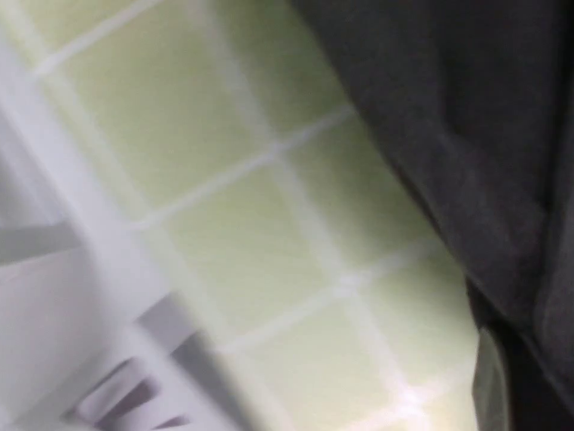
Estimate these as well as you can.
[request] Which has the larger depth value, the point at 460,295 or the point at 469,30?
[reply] The point at 460,295 is the more distant one.
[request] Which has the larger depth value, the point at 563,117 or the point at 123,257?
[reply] The point at 123,257 is the more distant one.
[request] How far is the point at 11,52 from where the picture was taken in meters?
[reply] Estimated at 0.143 m.
